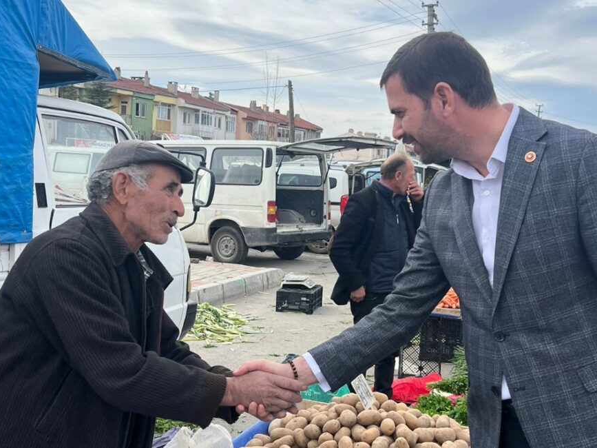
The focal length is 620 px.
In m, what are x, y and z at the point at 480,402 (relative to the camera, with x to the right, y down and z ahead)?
(0.59, 0.58, 1.98)

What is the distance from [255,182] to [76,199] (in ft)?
25.1

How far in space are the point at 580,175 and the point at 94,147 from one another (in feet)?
13.4

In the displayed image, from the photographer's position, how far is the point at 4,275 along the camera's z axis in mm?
3830

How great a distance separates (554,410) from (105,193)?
1.72 metres

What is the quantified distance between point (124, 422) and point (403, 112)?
4.91ft

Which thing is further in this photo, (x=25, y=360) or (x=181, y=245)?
(x=181, y=245)

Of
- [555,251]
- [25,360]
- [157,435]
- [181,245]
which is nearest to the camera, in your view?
[555,251]

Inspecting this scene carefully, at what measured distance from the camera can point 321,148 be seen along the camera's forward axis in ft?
42.0

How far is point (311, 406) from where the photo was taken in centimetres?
445

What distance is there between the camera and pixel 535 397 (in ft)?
5.82

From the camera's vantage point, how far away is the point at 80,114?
4.86 m

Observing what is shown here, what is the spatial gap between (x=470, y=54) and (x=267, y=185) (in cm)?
1032

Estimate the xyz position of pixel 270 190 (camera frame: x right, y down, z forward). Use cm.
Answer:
(-55, -66, 1213)

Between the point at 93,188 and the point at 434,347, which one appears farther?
the point at 434,347

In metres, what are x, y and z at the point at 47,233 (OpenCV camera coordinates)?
(-0.87, 0.03, 2.18)

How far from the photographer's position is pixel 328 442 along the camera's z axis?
3.68 metres

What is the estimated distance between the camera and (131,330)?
7.52ft

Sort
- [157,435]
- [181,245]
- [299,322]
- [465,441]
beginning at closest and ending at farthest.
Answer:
[465,441], [157,435], [181,245], [299,322]

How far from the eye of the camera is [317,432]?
3.85 meters

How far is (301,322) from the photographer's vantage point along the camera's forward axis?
8.80 m

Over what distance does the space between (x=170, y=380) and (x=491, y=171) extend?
1.29 meters

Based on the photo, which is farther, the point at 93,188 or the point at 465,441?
the point at 465,441
